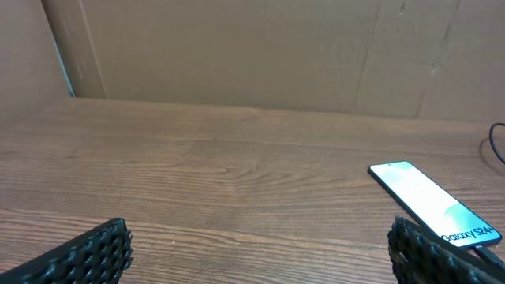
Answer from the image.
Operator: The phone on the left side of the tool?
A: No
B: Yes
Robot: A
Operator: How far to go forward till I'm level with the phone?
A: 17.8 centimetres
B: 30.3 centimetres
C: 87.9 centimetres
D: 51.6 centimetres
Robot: A
